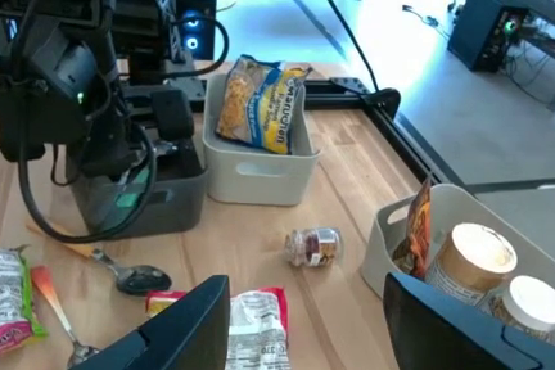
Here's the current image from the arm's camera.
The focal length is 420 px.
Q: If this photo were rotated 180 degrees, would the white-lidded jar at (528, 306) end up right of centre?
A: no
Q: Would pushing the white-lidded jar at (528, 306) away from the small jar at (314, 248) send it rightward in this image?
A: yes
